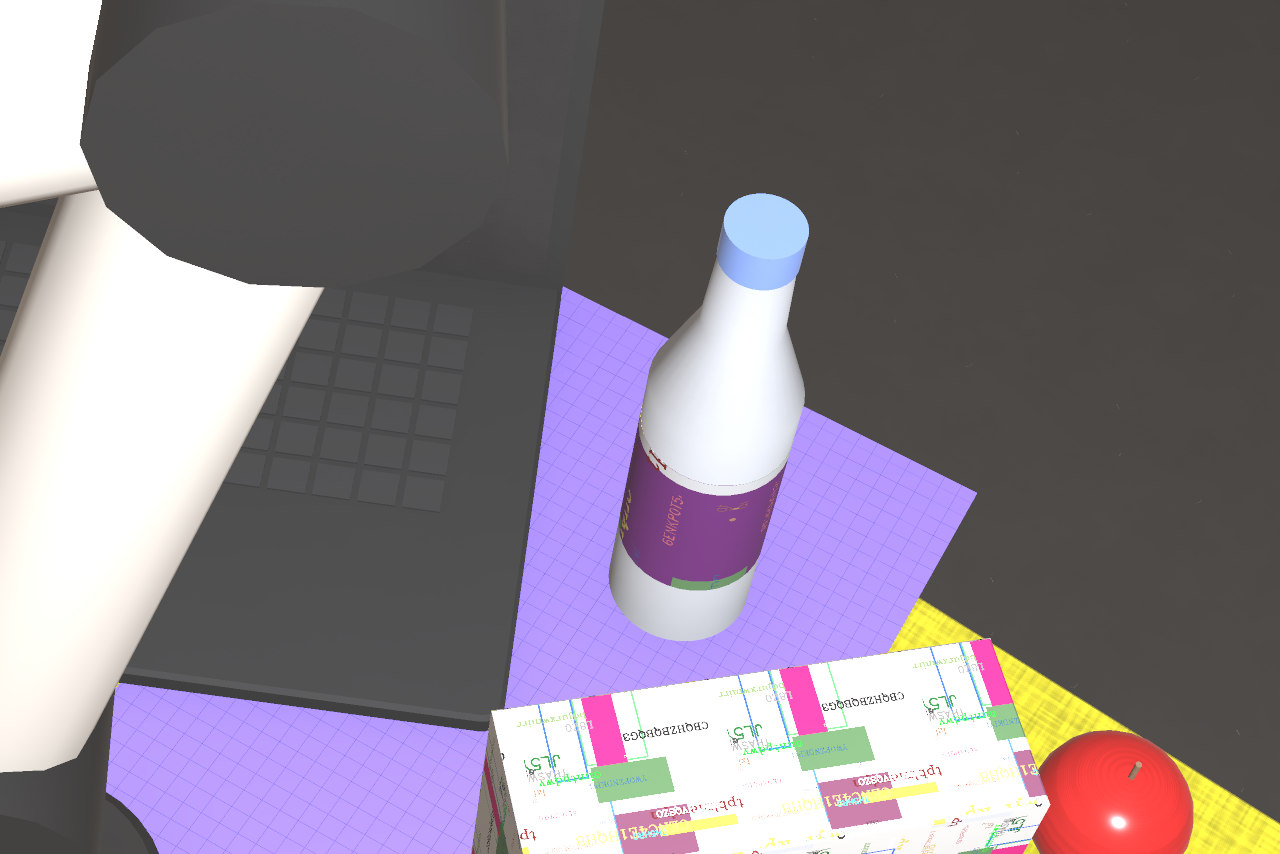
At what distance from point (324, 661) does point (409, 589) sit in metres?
0.05

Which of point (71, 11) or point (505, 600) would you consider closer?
point (71, 11)

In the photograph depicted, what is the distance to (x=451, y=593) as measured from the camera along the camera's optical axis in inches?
38.78

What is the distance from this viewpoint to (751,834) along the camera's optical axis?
716 mm

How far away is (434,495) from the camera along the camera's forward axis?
101.1cm

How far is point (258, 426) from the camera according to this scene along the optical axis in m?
1.02

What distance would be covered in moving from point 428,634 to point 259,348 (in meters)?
0.42

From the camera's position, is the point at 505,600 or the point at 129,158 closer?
the point at 129,158

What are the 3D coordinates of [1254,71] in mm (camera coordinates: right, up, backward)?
(558, 323, -2172)

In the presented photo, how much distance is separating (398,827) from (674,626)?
143 mm

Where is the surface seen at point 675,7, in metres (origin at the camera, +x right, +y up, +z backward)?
(0.032, 0.374, -2.131)

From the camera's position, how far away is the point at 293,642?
96.3 cm

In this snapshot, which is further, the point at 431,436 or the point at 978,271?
the point at 978,271

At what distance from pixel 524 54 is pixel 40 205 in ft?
0.79

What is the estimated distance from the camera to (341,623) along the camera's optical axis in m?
0.97

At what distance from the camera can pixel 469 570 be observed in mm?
993

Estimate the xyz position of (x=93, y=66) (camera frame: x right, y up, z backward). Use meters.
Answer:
(-0.108, 0.071, -0.474)

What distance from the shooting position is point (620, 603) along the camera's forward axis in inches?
39.42

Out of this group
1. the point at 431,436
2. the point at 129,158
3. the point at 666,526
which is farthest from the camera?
the point at 431,436

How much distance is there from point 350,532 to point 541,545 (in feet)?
0.27

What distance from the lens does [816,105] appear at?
208.1 cm

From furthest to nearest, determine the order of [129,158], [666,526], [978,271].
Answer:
[978,271]
[666,526]
[129,158]

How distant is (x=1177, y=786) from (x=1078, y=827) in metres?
0.04
